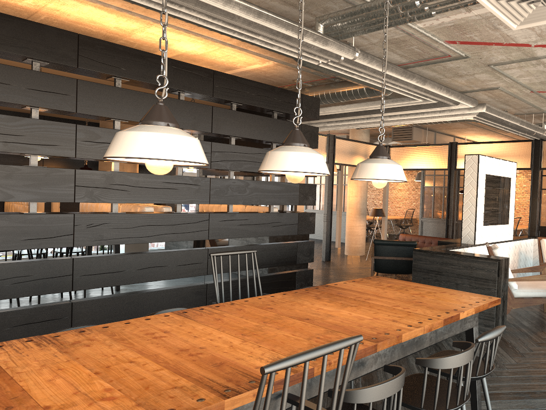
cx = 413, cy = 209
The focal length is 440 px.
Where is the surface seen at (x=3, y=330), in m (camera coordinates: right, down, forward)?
(-3.24, 0.96, 3.51)

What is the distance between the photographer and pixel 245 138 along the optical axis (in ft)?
17.0

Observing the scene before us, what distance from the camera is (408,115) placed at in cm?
692

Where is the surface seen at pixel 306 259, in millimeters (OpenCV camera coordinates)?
(-1433, 674, 5961)

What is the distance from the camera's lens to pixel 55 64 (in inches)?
148

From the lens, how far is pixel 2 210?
25.6 ft

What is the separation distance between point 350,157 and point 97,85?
638 cm

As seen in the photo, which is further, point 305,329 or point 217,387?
point 305,329

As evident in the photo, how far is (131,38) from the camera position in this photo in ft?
16.2

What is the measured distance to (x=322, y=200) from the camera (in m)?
14.2

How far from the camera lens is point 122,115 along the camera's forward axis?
410cm

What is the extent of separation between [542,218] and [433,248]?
504 cm

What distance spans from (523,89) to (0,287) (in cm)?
616

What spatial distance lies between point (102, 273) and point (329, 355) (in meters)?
3.33

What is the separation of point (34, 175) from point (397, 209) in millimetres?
13712

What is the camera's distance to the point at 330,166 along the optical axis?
9.68 metres

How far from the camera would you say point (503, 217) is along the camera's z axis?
279 inches

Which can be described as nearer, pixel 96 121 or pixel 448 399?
pixel 448 399

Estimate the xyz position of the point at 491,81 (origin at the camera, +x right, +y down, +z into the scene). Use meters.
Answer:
(1.08, -1.76, 6.13)

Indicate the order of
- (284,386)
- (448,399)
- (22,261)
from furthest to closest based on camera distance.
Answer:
(22,261), (448,399), (284,386)

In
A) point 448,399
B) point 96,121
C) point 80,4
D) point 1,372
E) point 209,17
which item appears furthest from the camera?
point 96,121

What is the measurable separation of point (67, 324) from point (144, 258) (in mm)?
801

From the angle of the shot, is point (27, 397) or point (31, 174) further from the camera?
point (31, 174)
